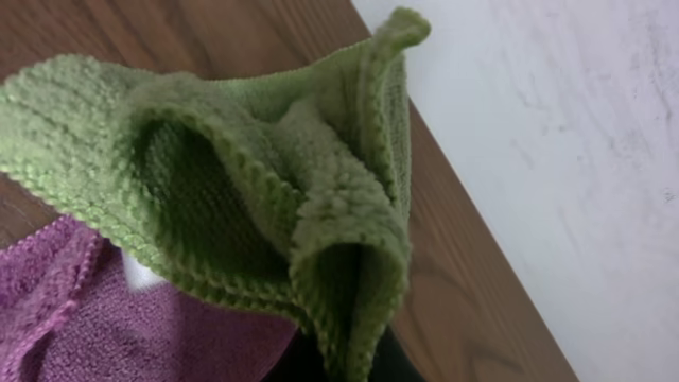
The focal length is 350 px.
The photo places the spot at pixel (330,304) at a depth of seven centimetres.
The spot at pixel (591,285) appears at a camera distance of thirty-three centimetres.
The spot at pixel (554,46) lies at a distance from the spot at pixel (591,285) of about twenty-four centimetres.
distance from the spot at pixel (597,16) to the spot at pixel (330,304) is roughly twenty-four centimetres
